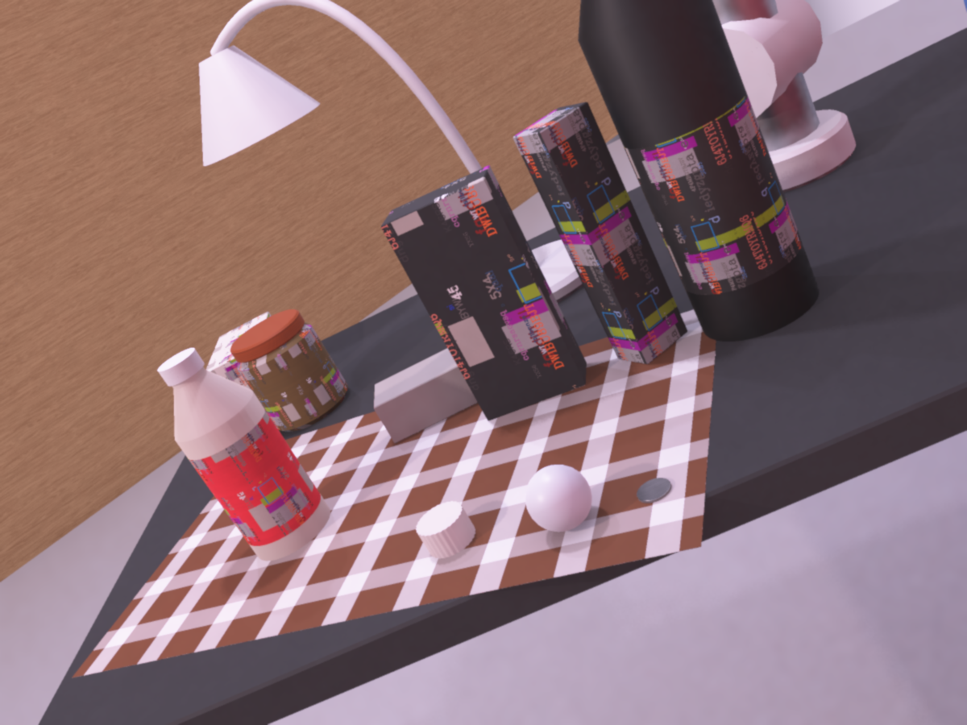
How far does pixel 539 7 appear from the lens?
4.878 metres

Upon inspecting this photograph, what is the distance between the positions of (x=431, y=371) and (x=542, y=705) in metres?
1.115

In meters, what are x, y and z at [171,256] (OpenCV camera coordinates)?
(-1.299, -0.441, 3.901)

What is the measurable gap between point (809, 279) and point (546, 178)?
0.652 ft

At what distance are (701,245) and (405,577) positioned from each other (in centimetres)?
29.8

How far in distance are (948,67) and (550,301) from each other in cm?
55.6

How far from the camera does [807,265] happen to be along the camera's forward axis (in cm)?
66.2

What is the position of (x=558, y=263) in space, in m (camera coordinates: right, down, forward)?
(0.076, -0.100, 0.943)

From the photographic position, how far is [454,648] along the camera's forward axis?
1.967m

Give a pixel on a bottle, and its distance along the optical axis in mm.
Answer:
(243, 459), 678 mm

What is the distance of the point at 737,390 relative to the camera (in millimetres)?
613

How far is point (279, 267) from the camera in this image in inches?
164.09

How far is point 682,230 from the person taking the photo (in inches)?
25.25

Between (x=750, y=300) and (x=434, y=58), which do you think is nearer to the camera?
(x=750, y=300)

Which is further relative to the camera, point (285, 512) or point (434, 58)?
point (434, 58)

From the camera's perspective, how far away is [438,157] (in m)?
4.593

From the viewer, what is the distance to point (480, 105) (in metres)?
4.711

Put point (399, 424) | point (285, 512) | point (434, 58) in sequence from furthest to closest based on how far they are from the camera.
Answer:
1. point (434, 58)
2. point (399, 424)
3. point (285, 512)

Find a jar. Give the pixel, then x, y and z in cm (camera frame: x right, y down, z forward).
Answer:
(289, 370), at (-18.6, 0.8, 89.8)
